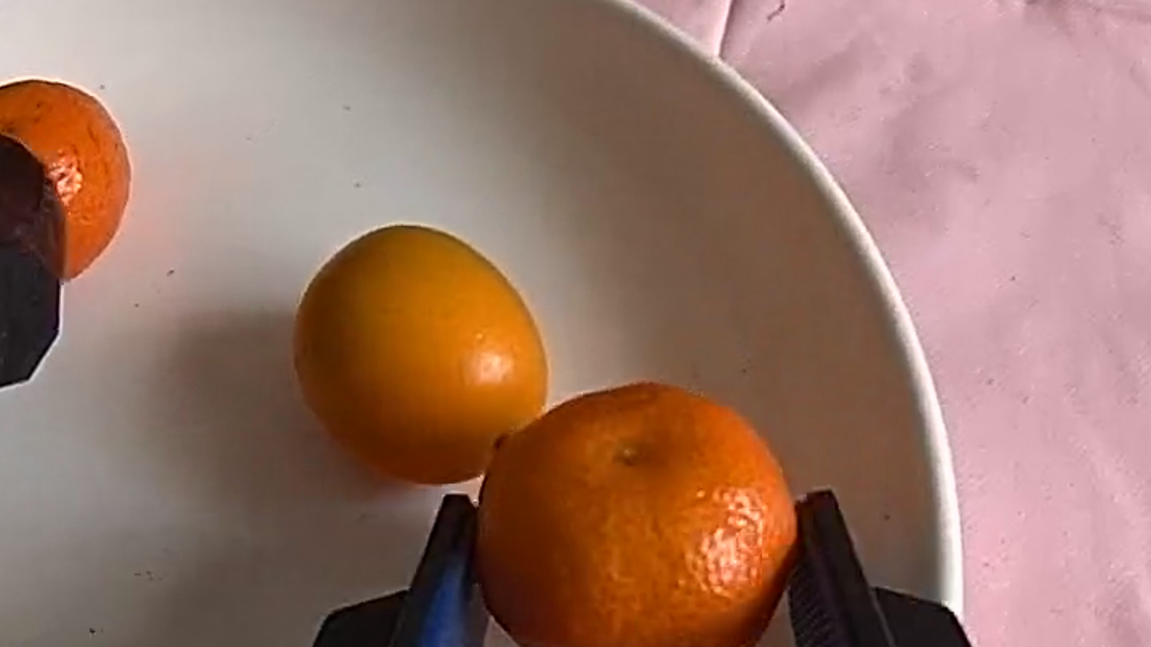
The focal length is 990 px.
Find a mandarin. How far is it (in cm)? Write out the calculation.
Pixel: (637, 518)
Edges: (477, 537), (794, 537)
Span in pixels = 794 − 477 = 317 px
Actual span ≈ 3.6 cm
Depth = focal length × actual span / span in pixels = 990 × 3.6 / 317 = 11.2 cm
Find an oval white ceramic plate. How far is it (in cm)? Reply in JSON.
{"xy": [68, 561], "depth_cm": 14.3}
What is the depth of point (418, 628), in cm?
8.7
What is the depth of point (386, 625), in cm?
9.0
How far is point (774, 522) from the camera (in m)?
0.109
